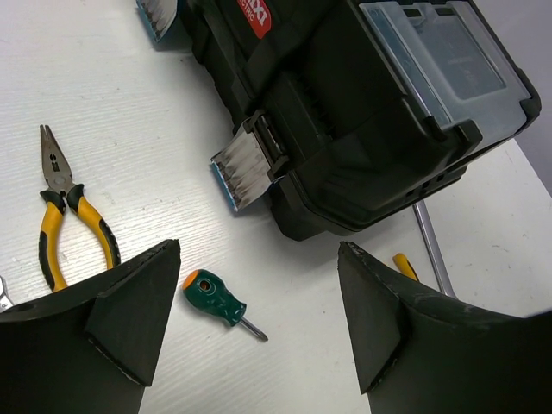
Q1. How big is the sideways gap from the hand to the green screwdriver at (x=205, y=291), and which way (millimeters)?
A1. left by 50

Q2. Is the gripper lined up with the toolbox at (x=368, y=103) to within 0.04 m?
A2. No.

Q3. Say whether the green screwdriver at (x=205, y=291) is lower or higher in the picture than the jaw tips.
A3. Lower.

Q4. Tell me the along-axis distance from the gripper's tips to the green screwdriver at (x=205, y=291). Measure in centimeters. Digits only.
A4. 4.9

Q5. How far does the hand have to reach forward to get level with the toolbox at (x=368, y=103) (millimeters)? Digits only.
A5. 119

